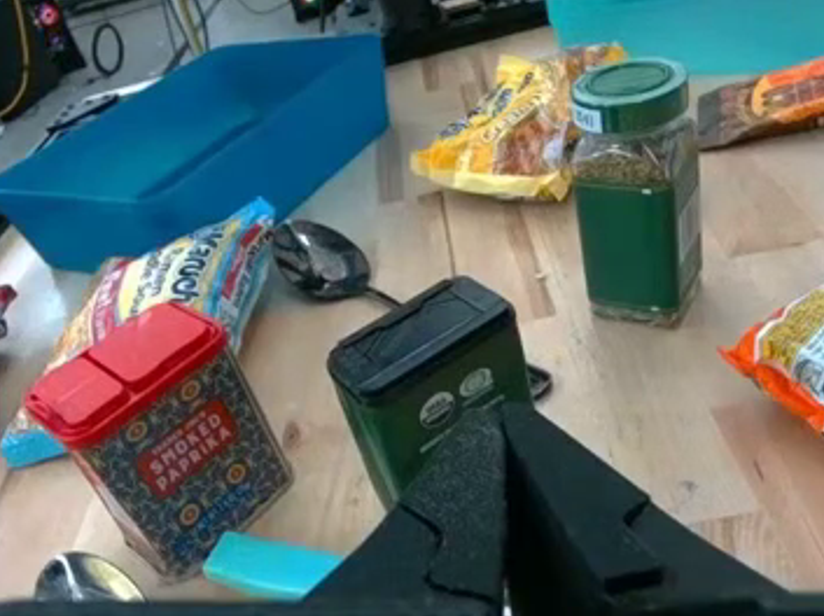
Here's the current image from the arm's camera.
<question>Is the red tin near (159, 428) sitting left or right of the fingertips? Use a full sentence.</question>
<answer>In the photo, the red tin near (159, 428) is found to the left of the gripper.</answer>
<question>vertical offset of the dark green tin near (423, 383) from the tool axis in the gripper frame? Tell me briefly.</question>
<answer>Go 0.045 m down.</answer>
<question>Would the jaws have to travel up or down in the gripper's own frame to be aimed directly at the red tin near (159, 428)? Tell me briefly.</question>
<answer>Go down.</answer>
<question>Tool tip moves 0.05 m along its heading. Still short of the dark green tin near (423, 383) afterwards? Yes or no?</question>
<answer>Yes.</answer>
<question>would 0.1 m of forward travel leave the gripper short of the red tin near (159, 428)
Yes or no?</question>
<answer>Yes.</answer>
